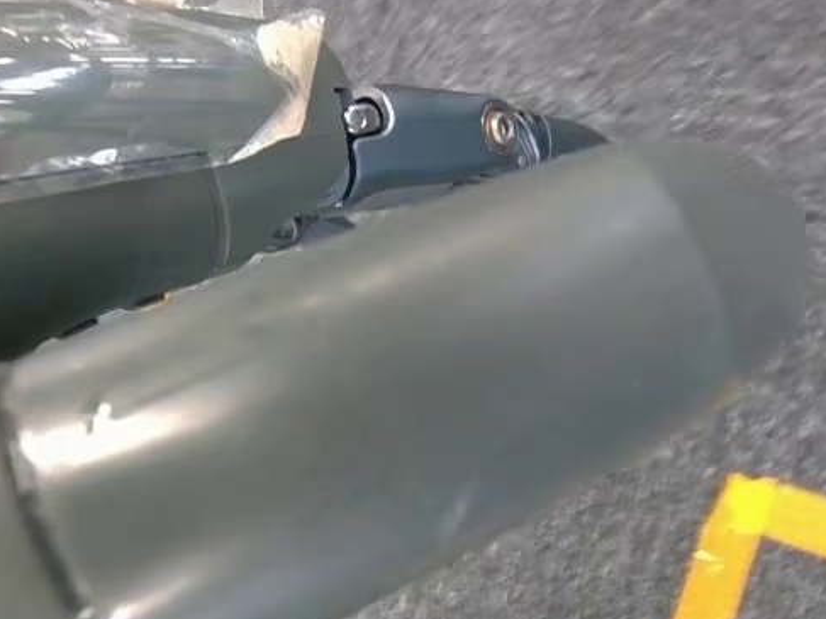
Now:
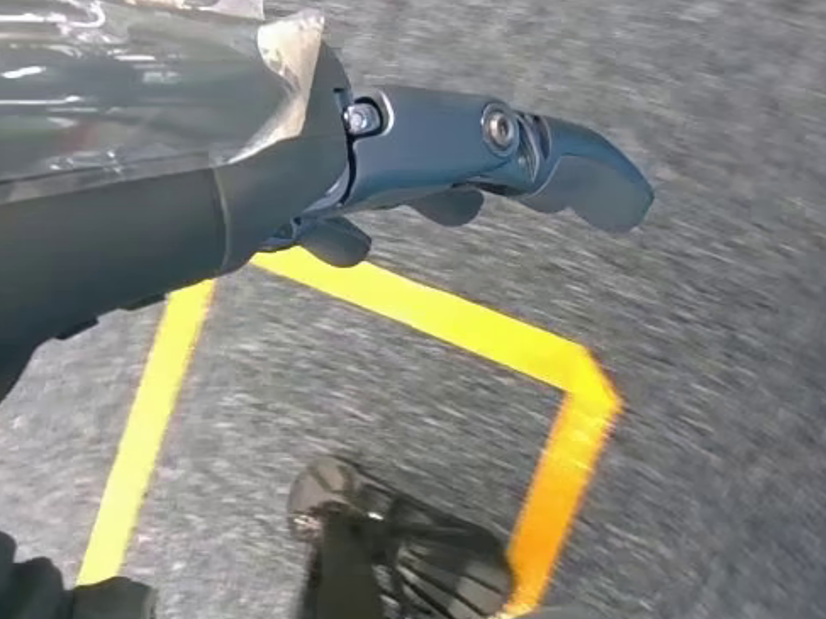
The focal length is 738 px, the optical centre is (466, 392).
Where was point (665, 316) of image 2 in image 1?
[793, 424]
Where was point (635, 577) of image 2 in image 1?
out of view
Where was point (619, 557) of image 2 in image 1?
out of view
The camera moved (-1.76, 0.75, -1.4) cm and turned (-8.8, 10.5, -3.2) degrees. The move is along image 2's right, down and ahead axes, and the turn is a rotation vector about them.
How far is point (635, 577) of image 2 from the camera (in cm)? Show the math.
Match in image 1: out of view, so can't triangulate
Depth by eye: about 51.6 cm
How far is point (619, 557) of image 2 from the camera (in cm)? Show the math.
Match in image 1: out of view, so can't triangulate
Depth by eye: about 51.7 cm
